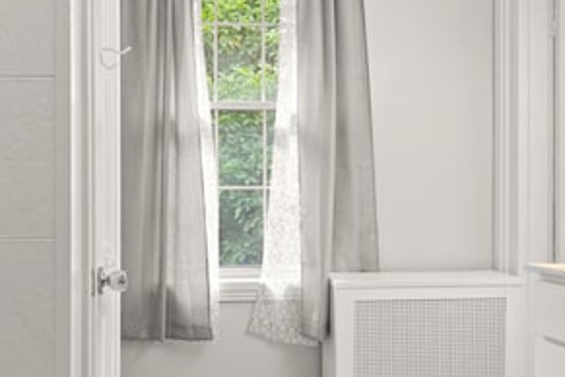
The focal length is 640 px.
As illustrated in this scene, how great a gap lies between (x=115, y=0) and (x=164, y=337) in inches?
68.1

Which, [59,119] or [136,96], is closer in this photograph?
[59,119]

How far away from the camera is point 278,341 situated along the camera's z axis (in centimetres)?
326

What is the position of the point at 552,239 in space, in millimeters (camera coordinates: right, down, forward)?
(1334, 264, 3411)

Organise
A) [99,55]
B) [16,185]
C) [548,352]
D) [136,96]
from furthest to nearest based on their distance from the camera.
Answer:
[136,96] > [548,352] > [99,55] > [16,185]

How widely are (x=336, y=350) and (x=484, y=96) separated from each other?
1.55 meters

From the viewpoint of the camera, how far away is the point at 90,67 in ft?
4.12

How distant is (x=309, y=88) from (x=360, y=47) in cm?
32

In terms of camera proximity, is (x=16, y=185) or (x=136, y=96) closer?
(x=16, y=185)

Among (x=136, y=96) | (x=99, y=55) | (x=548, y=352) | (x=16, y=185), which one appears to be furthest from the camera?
(x=136, y=96)

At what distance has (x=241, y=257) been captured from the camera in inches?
135

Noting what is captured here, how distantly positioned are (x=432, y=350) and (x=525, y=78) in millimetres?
1427

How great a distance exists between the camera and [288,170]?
3.28m

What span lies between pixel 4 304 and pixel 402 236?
262 cm

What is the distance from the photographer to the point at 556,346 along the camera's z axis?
75.3 inches

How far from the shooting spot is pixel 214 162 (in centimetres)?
326

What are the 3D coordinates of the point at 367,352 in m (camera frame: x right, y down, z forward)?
(0.39, 0.78, 3.09)

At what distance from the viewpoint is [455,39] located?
3529 mm

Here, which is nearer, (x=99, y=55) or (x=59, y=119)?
(x=59, y=119)

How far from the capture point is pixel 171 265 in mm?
3125

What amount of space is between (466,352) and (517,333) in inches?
10.5

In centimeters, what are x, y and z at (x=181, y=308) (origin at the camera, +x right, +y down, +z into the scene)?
(-51, 59, 313)

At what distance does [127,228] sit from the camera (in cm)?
307
